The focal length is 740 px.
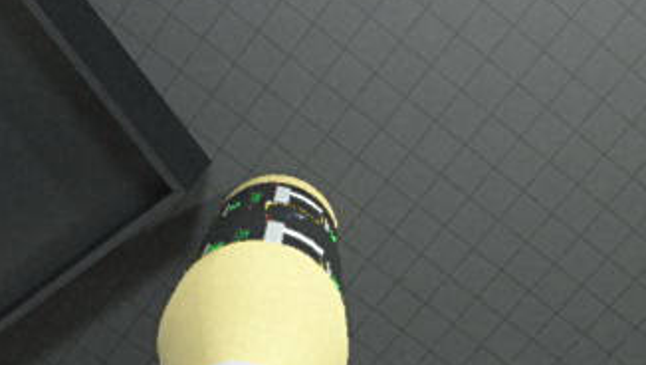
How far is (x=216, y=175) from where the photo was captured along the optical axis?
1.061 ft

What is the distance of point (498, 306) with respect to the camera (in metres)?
0.336

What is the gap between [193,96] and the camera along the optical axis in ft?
1.038

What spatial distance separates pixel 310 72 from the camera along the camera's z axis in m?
0.315

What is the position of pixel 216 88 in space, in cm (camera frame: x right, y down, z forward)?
(-4.5, -4.0, 31.6)

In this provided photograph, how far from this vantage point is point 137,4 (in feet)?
1.013

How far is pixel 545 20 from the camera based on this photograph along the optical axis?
0.311 metres

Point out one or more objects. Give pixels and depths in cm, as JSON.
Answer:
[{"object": "bottle", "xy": [252, 342], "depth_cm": 18.0}]

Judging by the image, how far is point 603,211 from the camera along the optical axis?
1.075 feet

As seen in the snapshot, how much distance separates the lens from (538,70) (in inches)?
12.42
